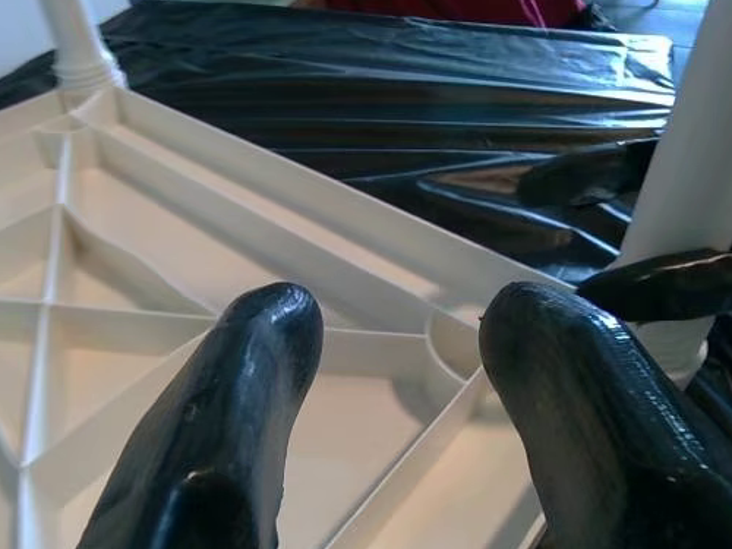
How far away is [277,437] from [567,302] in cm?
4.3

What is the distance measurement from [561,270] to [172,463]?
11.43 inches

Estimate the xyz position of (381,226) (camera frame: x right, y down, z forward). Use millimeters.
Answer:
(8, -24, 290)

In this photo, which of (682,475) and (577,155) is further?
(577,155)

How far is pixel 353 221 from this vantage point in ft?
0.986

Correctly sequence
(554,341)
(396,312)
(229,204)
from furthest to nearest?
(229,204) → (396,312) → (554,341)

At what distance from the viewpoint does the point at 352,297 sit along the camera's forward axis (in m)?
0.266

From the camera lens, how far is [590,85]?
0.547m

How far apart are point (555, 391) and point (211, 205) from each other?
0.882ft

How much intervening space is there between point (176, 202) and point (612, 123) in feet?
1.140

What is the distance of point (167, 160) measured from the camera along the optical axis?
37.9 centimetres

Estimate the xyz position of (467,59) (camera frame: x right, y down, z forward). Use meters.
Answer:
(0.105, -0.220, 0.601)

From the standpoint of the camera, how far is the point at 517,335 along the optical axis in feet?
0.299

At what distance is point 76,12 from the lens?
0.392 metres

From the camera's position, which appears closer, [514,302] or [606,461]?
[606,461]

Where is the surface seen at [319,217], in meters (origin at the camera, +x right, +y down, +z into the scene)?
(-0.024, -0.030, 0.314)

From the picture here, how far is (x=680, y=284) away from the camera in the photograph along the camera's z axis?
0.221 m

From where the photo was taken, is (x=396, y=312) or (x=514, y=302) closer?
(x=514, y=302)

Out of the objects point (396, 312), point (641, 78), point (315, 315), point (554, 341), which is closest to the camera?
point (554, 341)

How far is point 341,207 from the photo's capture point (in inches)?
11.94

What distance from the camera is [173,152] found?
0.387 metres

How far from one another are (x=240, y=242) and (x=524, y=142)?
25.4 cm

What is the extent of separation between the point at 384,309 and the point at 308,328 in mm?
160
